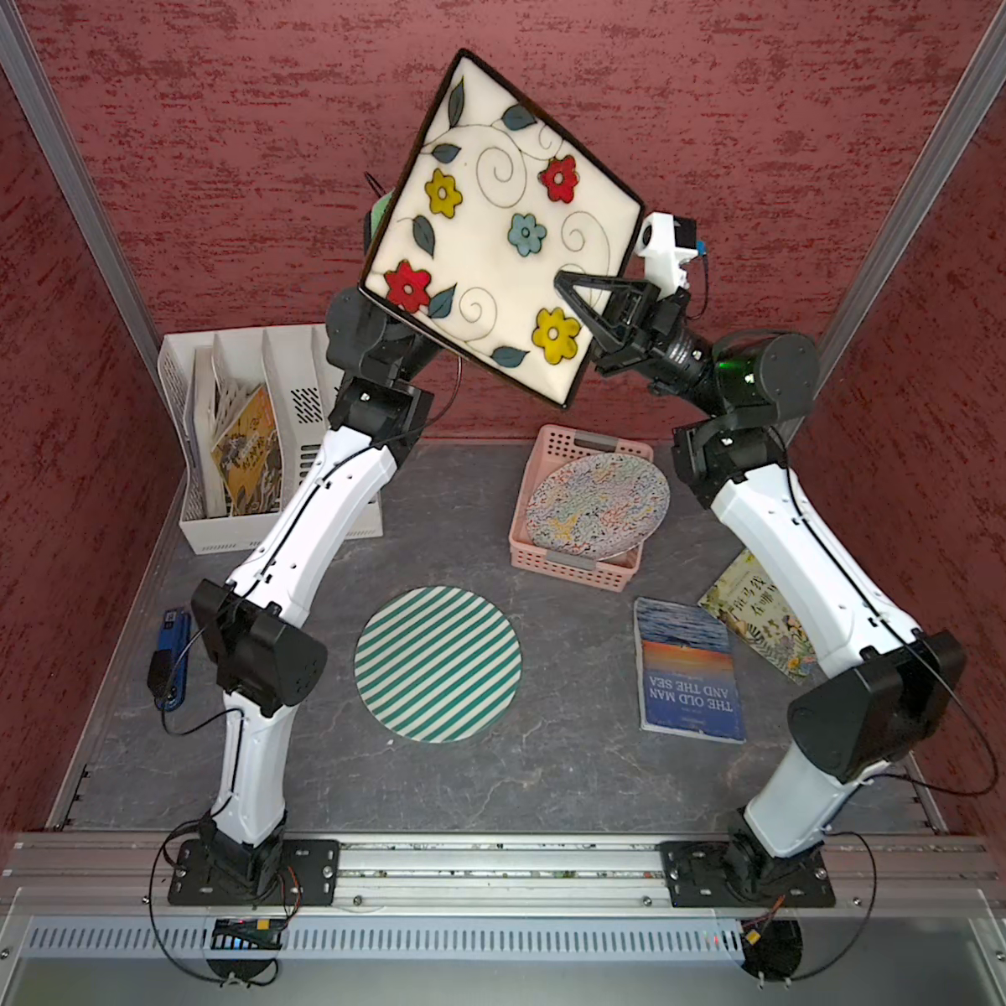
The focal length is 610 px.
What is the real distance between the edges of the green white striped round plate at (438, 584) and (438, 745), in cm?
25.3
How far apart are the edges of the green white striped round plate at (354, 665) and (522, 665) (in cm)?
25.7
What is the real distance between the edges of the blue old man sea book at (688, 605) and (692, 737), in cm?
20.6
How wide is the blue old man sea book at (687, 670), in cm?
16.3
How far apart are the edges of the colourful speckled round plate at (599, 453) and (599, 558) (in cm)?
23.0
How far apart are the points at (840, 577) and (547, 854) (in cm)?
52.6
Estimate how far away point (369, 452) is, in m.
0.547
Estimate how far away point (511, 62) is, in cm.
75.7
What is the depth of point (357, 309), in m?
0.493
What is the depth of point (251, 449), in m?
1.002
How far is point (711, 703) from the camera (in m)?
0.889
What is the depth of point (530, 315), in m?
0.515
